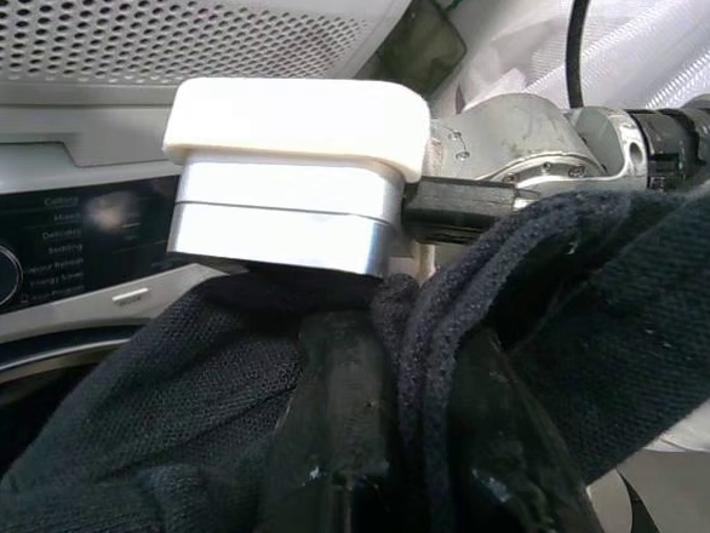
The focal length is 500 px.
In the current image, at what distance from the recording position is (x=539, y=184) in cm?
14.4

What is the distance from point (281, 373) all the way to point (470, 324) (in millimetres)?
47

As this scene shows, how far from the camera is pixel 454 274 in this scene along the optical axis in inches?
2.65

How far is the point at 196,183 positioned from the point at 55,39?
17.4cm

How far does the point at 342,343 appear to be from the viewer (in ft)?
0.245

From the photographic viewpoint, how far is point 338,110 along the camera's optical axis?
8.5cm

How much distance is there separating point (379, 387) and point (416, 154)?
0.044 m

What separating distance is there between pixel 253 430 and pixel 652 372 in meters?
0.073

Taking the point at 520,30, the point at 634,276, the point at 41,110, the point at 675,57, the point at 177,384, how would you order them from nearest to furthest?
the point at 634,276
the point at 177,384
the point at 41,110
the point at 675,57
the point at 520,30

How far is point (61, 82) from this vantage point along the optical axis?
0.735 ft

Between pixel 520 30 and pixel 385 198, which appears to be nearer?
pixel 385 198

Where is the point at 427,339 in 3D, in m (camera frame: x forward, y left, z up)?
(0.065, -0.010, -0.010)

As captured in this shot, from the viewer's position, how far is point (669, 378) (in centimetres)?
7.5

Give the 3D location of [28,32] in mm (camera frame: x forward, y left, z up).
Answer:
(197, 133, 96)

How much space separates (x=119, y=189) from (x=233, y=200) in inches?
10.34

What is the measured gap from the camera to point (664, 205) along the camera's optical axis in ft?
0.254

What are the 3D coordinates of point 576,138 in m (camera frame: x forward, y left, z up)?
(0.153, -0.070, 0.040)

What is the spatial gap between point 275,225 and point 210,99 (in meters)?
0.026

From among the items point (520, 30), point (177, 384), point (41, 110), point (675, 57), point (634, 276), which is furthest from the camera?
point (520, 30)

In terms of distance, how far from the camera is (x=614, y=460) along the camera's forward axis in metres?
0.083

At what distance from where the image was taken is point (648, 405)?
0.077 meters

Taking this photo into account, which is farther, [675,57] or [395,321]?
[675,57]

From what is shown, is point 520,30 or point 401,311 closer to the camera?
point 401,311
